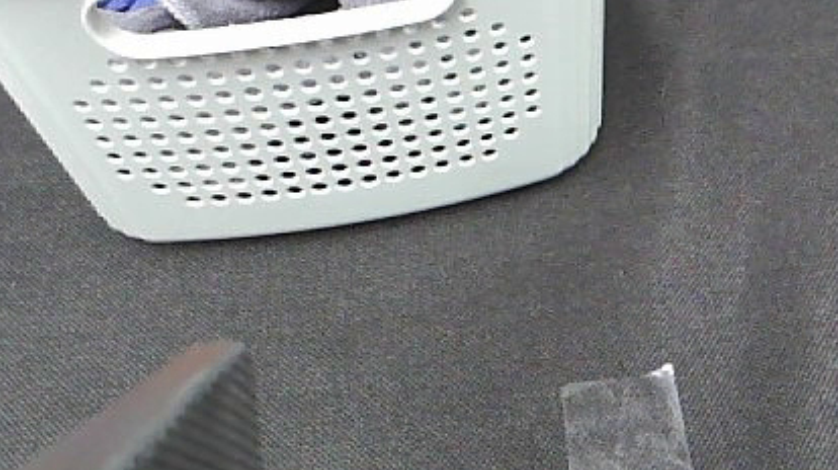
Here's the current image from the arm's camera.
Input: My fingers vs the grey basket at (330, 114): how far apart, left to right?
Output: 8.9 centimeters left
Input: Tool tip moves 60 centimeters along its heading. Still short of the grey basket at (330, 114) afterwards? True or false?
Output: False
